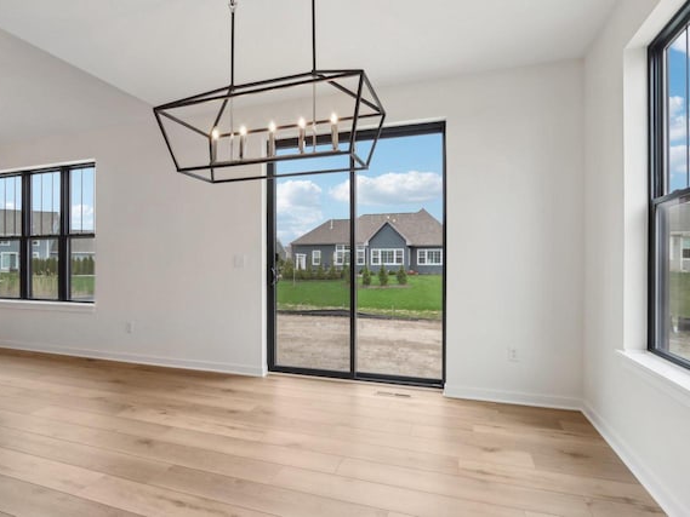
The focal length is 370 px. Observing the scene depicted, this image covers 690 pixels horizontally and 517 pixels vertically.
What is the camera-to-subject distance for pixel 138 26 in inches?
98.3

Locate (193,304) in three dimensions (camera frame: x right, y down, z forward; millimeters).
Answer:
(-1629, 495, 4009)

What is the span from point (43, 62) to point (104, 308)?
8.53 ft

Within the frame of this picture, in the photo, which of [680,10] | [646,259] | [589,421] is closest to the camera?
[680,10]

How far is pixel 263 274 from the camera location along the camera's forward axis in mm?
3776

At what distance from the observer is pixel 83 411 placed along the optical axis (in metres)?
2.91

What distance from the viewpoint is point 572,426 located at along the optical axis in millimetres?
2634

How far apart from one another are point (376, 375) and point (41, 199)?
4997 mm

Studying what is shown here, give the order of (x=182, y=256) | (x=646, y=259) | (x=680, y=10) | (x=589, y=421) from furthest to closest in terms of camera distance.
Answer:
(x=182, y=256) → (x=589, y=421) → (x=646, y=259) → (x=680, y=10)

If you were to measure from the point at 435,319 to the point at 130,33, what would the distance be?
326 centimetres

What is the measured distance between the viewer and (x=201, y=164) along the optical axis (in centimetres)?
403

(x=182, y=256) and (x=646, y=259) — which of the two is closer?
(x=646, y=259)

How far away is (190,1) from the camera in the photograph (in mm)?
2259

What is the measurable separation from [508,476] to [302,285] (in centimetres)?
237

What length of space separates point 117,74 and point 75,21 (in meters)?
0.73

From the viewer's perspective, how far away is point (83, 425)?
2.66 m

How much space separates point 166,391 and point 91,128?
10.8ft

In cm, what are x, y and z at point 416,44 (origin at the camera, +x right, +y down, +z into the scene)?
(52, -156, 273)

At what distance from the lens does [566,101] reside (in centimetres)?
295

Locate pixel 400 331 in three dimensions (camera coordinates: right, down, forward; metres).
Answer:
(0.53, 0.69, 3.55)

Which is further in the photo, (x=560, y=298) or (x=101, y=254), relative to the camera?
(x=101, y=254)

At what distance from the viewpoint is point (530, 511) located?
69.6 inches

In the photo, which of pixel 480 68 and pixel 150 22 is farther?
pixel 480 68
